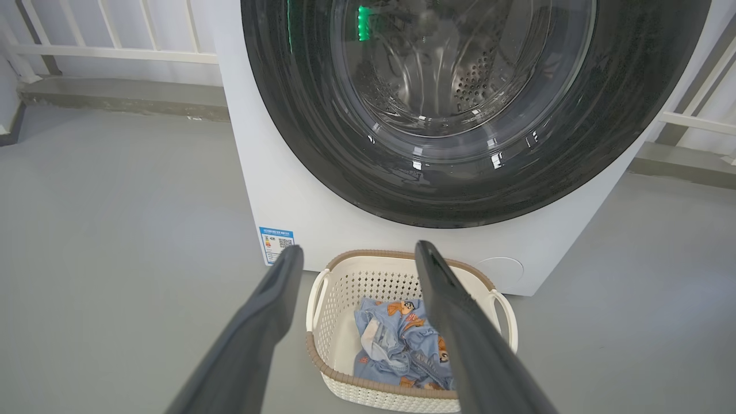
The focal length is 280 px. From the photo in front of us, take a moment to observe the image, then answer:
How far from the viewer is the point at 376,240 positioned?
0.516 m

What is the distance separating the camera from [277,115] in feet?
1.192

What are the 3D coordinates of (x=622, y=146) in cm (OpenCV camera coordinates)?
(29.7, -6.4, 31.9)

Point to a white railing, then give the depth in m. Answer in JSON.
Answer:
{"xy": [103, 52], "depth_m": 1.068}

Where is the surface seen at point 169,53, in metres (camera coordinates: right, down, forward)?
(-0.769, -0.583, 1.076)

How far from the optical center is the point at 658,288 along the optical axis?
2.127 ft

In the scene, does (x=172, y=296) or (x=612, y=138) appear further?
(x=172, y=296)

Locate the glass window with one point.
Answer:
(459, 69)

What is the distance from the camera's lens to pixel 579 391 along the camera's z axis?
0.460 metres

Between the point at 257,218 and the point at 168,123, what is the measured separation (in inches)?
34.88

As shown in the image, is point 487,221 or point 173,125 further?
point 173,125

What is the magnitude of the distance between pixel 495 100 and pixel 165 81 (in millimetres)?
1394

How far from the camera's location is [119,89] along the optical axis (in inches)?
44.29

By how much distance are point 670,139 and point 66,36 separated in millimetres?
2625

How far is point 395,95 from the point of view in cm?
40.0

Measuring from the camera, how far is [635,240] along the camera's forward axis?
0.785 metres

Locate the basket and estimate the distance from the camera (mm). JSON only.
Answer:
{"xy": [345, 298], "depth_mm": 527}

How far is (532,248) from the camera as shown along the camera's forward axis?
0.496 metres

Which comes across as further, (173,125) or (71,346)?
(173,125)

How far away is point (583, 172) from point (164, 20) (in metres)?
1.379
